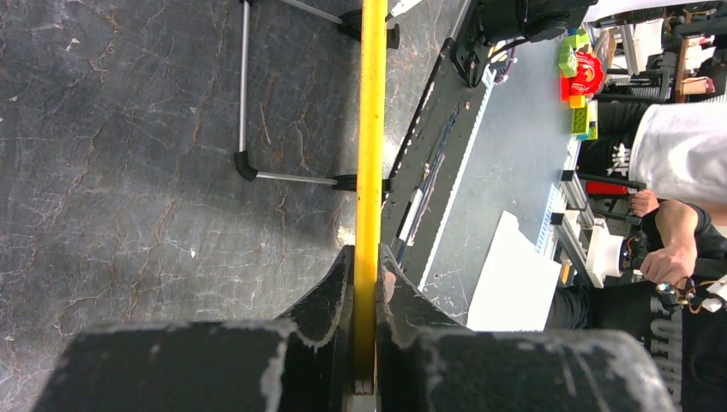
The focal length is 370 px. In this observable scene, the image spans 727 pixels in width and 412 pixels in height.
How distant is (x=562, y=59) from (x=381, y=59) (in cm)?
86.2

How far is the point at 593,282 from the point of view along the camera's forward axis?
40.05 inches

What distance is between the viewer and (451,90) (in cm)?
50.9

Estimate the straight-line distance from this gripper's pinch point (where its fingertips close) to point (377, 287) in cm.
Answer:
4.9

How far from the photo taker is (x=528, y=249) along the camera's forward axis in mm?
732

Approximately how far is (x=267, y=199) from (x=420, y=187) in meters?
0.219

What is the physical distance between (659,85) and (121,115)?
3.600 m

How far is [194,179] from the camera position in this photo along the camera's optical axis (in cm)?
27.5

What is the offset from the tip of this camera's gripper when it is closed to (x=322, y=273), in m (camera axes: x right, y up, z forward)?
(-0.044, -0.047, 0.221)

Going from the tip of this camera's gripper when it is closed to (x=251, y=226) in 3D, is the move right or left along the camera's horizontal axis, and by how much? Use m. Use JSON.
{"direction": "left", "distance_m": 0.097}

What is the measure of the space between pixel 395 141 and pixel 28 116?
1.049ft

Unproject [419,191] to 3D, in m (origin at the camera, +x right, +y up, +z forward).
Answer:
(0.064, 0.019, 0.473)

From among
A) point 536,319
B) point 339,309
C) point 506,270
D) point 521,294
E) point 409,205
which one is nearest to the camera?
point 339,309

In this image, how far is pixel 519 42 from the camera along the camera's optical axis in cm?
53.8

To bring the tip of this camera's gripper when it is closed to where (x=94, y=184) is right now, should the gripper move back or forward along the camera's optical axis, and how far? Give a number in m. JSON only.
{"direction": "forward", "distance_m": 0.082}

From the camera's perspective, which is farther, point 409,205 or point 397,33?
point 409,205

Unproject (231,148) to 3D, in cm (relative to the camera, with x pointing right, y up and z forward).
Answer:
(-10.9, 4.7, 29.4)

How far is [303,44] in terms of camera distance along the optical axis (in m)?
0.335

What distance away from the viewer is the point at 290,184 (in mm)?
335

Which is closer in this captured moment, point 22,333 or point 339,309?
point 339,309

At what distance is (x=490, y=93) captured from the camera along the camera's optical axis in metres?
0.589

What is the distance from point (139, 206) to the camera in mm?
250

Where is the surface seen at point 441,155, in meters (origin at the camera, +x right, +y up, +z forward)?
(0.098, 0.069, 0.499)

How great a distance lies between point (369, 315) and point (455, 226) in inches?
17.93

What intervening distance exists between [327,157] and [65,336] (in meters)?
0.238

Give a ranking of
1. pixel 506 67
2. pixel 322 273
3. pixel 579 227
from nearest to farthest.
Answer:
1. pixel 322 273
2. pixel 506 67
3. pixel 579 227
